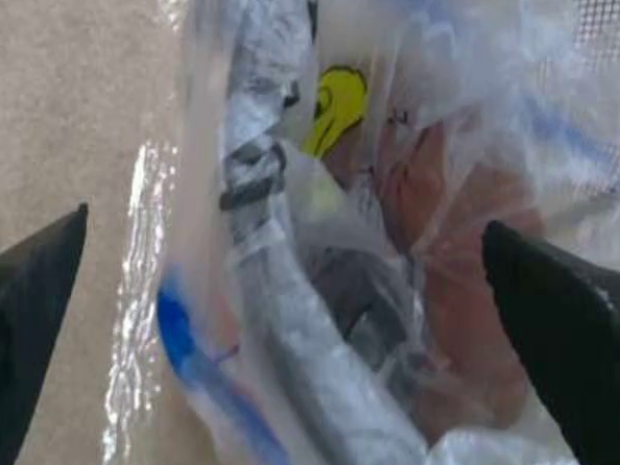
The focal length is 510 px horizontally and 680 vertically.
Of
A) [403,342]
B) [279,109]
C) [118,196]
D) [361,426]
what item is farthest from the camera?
[118,196]

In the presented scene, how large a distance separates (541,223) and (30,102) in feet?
1.309

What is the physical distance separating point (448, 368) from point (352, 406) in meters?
0.227

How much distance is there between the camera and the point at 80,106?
430 mm

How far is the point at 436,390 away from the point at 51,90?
1.203ft

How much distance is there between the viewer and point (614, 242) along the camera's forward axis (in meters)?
0.282

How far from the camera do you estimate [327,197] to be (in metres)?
0.239

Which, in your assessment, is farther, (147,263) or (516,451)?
(147,263)

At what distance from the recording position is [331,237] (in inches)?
10.39

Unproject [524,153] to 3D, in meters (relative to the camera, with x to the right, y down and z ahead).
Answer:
(0.121, -0.034, 0.308)

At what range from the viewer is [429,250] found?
0.394m

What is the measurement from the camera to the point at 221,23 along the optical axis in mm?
199

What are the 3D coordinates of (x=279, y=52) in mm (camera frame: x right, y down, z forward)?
(-12, -52, 197)

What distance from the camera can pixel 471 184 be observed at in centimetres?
34.8

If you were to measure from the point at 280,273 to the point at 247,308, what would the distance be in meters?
0.015

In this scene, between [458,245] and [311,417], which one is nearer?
[311,417]

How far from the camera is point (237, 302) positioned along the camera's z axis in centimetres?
17.8

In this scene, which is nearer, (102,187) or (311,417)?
(311,417)

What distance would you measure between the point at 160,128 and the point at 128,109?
0.031 metres

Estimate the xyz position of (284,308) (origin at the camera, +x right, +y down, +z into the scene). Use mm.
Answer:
(-9, 19, 172)

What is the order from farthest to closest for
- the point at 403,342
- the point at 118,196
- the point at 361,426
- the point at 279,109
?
the point at 118,196 → the point at 403,342 → the point at 279,109 → the point at 361,426

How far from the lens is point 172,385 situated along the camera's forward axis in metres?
0.409

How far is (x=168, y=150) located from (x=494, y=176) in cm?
26.6
